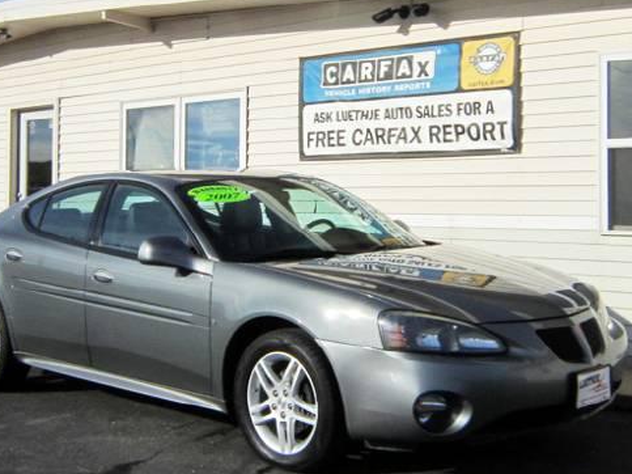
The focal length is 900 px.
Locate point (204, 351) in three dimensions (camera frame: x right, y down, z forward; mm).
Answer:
(-571, 587, 4615)

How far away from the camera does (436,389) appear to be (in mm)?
3867

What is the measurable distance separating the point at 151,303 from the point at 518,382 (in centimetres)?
202

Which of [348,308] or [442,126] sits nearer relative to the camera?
[348,308]

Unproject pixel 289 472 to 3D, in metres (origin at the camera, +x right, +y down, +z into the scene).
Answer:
(-0.12, 1.12, 4.29)

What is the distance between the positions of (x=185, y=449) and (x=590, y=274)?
13.0 feet

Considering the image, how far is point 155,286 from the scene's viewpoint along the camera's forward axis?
4862 millimetres

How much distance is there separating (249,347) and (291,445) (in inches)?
20.6

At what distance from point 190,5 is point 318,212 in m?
4.75

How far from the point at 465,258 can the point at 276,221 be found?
3.52 ft

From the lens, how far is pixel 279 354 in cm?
431

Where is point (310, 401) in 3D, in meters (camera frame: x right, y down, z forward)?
(-0.02, 0.77, 4.22)

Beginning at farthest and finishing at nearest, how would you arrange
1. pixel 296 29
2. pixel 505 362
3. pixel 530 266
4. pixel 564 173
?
1. pixel 296 29
2. pixel 564 173
3. pixel 530 266
4. pixel 505 362

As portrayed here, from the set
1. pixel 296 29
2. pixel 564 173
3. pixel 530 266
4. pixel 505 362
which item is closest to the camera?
pixel 505 362

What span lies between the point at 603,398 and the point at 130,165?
7.37m

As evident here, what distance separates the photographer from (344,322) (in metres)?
4.07

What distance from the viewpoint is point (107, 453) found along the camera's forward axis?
4649 mm

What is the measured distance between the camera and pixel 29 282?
222 inches

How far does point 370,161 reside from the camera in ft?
27.8

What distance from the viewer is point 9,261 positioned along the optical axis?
5.78 m

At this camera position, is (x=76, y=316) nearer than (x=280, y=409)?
No

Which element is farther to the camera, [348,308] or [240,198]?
[240,198]

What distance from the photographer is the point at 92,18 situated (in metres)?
10.5
